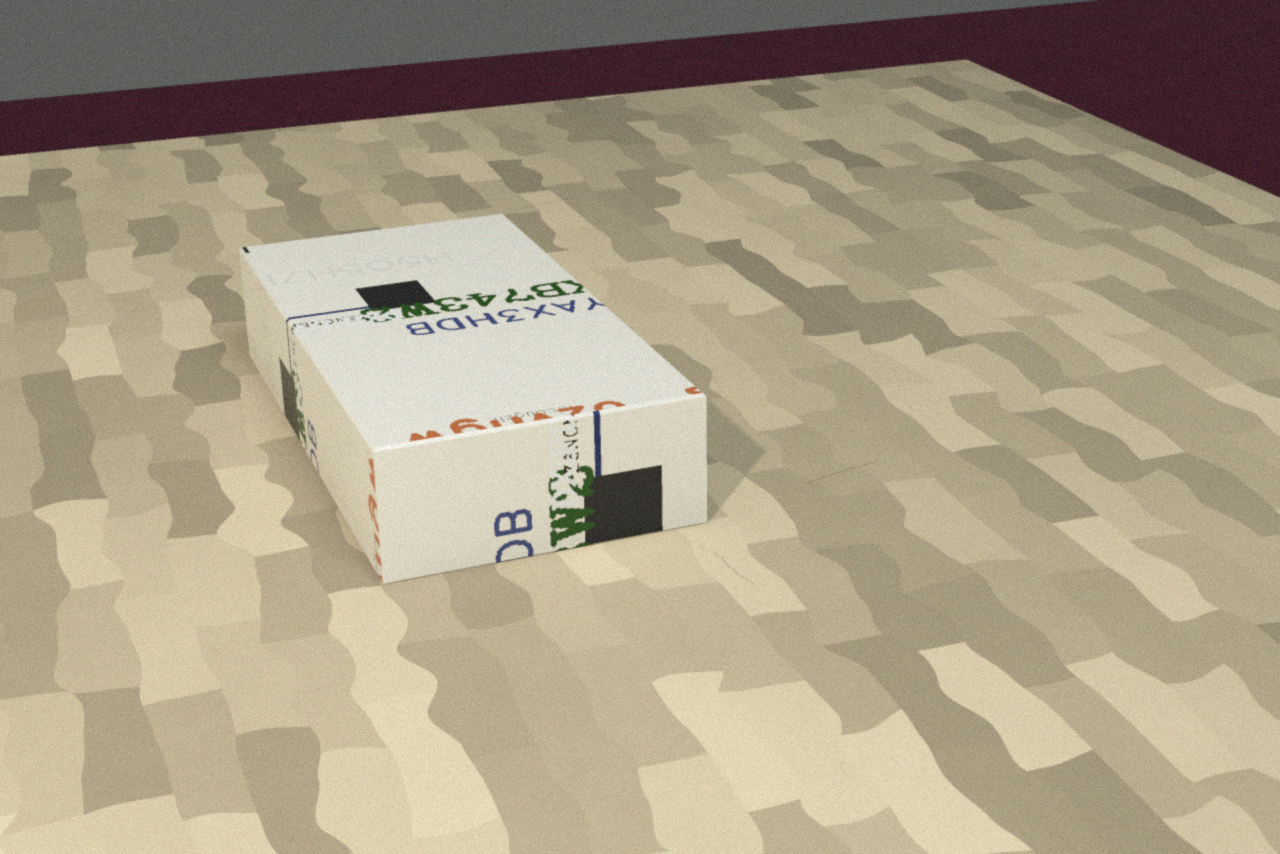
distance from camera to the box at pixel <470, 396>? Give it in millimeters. 504 millimetres
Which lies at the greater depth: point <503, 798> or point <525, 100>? Point <525, 100>
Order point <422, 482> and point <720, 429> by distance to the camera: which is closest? Point <422, 482>
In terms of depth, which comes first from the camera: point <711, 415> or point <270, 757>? Point <270, 757>
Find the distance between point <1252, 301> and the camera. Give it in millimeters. 668 millimetres
